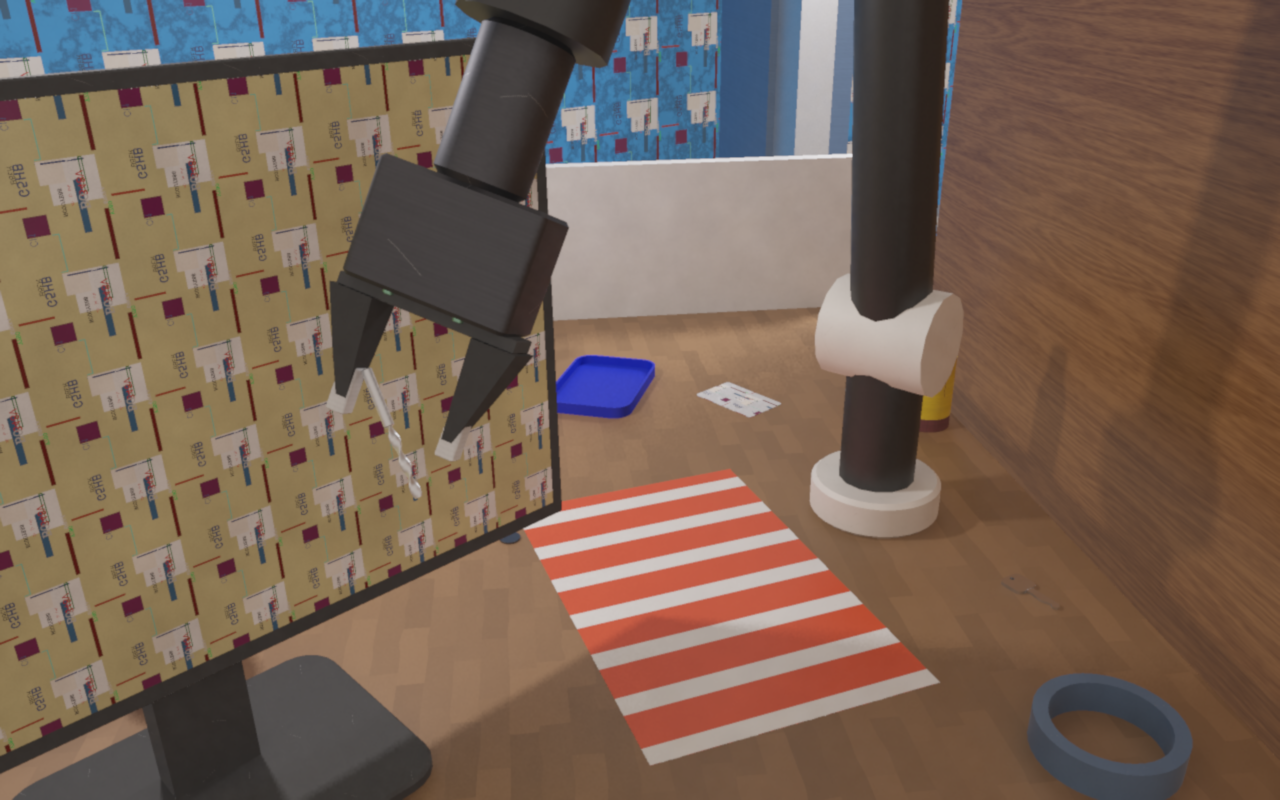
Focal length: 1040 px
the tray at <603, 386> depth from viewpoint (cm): 123
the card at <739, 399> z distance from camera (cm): 120
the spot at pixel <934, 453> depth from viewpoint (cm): 107
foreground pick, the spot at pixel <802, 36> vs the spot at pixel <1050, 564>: spot at pixel <1050, 564>
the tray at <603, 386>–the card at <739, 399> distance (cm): 16
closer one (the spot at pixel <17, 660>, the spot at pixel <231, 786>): spot at pixel <17, 660>
